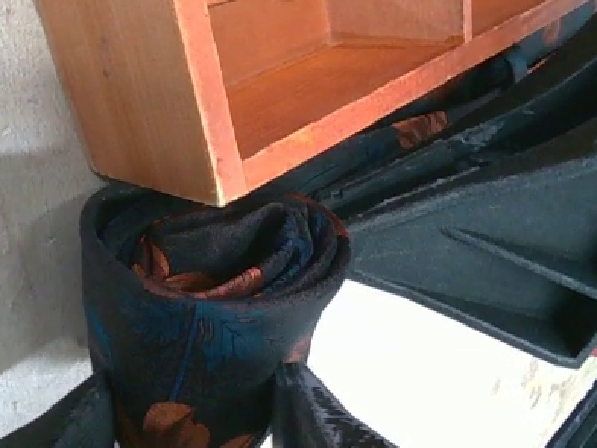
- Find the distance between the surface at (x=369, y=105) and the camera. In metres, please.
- Close to 0.150 metres.
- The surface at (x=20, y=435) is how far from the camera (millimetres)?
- The depth is 97 millimetres.
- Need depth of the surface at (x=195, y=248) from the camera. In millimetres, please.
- Approximately 146 millimetres.
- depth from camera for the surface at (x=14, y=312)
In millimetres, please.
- Maybe 145 millimetres.
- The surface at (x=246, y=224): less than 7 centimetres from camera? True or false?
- false
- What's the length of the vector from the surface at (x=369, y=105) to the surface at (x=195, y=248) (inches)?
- That's roughly 2.0 inches.
